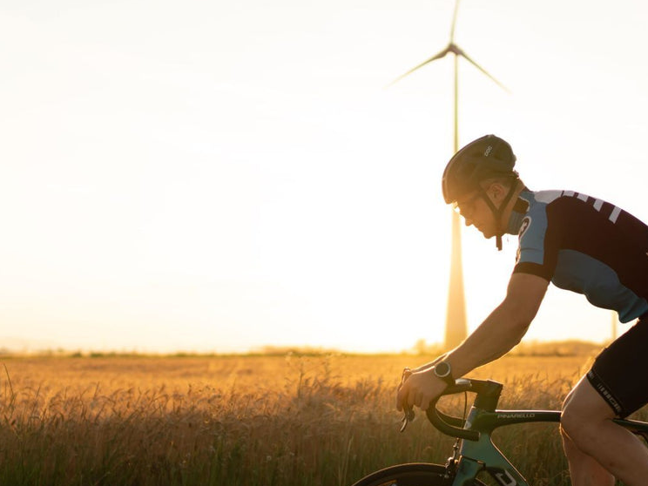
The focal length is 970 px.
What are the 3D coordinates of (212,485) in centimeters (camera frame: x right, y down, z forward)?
(-91, 199, 802)

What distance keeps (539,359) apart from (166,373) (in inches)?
795

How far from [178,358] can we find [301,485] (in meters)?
67.6

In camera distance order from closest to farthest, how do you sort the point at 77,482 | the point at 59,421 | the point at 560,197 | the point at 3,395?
1. the point at 560,197
2. the point at 77,482
3. the point at 59,421
4. the point at 3,395

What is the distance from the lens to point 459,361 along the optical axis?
5.12 m

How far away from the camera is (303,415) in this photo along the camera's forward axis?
9.99 metres

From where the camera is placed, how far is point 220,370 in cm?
4579

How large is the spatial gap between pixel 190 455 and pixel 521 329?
4488 millimetres

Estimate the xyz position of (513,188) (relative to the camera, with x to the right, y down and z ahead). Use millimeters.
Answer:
(1079, -312, 5500)

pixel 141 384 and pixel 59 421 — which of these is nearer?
pixel 59 421

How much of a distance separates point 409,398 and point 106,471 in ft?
13.7

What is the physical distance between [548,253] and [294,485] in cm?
377

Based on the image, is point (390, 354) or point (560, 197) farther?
point (390, 354)

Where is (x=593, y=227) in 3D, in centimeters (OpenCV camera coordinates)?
(148, -9, 526)

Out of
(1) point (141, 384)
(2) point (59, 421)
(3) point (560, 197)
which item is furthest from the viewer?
(1) point (141, 384)

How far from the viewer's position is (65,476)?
8.46m

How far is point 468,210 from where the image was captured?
560 centimetres

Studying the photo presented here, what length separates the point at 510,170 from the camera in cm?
549

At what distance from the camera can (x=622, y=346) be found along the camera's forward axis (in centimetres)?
518

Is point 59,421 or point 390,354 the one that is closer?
point 59,421

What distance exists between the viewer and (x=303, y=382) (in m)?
13.5

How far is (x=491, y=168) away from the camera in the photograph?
5.44 meters

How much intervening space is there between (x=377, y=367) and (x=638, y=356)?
2564cm
